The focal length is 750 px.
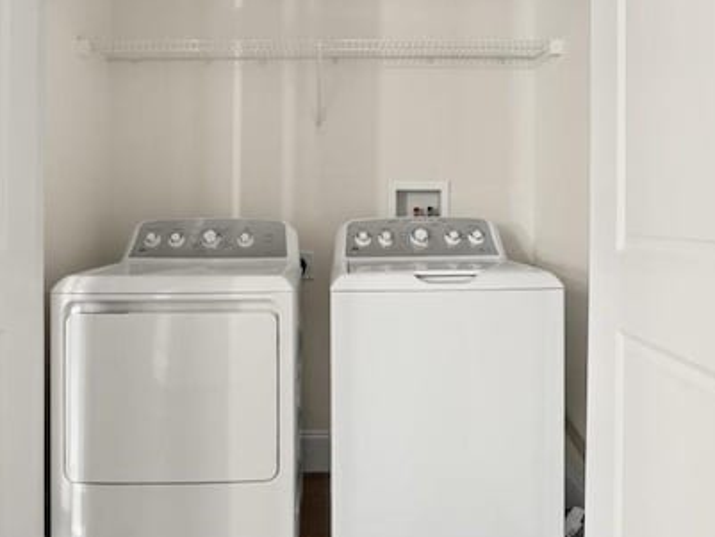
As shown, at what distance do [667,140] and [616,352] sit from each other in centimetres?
47

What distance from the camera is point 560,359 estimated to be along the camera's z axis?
188 centimetres

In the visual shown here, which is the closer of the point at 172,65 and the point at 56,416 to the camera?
the point at 56,416

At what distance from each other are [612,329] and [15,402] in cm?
124

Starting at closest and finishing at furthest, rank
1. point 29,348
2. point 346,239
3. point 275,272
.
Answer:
point 29,348, point 275,272, point 346,239

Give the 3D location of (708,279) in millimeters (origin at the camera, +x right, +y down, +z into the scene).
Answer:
(511, 15, 1103)

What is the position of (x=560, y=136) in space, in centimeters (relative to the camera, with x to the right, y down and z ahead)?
(65, -42, 239)

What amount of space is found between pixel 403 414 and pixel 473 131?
1.24 m

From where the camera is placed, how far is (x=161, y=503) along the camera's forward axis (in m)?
1.80

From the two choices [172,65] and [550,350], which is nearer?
[550,350]

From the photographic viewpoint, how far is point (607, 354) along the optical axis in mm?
1583

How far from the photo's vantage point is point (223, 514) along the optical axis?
181 cm

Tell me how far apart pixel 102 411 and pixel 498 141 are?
1.66 metres

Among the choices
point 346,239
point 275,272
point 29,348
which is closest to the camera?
point 29,348

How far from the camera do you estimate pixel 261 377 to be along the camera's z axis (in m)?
1.81

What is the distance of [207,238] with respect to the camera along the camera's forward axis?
233cm

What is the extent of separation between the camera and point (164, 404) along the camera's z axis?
1.79m

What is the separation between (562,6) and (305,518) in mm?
1818

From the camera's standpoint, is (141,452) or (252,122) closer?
(141,452)

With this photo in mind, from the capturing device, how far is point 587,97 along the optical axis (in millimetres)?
2145

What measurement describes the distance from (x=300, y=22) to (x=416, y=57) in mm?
435

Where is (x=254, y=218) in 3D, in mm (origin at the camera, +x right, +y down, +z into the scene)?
(-357, -173, 2578)

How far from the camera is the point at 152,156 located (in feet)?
8.78
